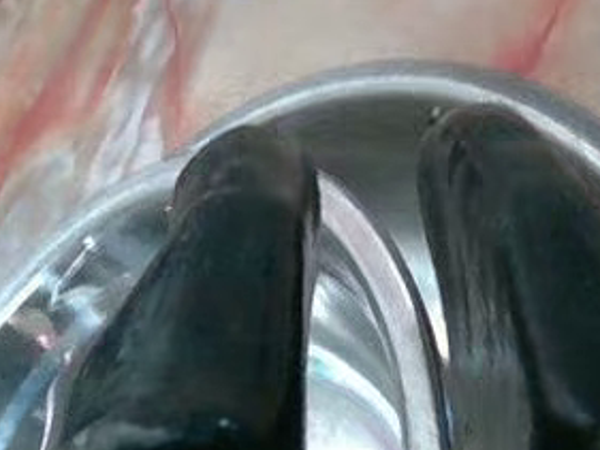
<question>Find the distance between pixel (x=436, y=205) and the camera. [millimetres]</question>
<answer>about 97 mm</answer>
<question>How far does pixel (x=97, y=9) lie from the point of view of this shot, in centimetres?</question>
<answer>about 40.5 cm</answer>
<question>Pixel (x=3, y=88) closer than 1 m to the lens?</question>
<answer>yes</answer>
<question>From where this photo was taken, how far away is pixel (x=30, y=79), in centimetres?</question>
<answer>about 42.0 cm</answer>
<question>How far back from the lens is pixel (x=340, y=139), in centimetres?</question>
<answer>about 18.0 cm</answer>
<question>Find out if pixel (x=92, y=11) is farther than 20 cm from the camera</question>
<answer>yes</answer>
